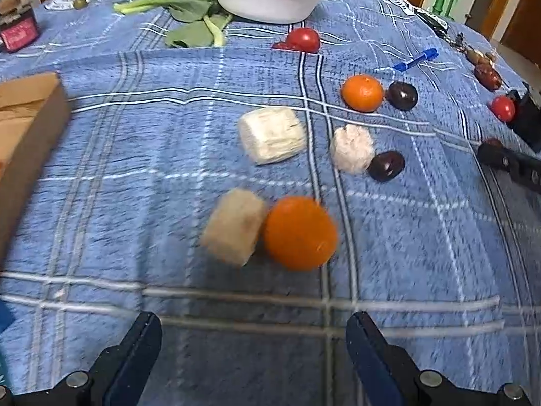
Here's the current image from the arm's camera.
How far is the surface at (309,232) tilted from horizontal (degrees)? 19
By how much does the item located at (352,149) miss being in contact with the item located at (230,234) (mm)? 65
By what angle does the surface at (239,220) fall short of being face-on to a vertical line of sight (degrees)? 3
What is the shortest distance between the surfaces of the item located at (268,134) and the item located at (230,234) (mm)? 32
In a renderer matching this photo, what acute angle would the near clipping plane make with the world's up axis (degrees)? 56
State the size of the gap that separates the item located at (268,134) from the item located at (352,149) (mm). 20
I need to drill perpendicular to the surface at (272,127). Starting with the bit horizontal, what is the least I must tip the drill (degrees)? 70
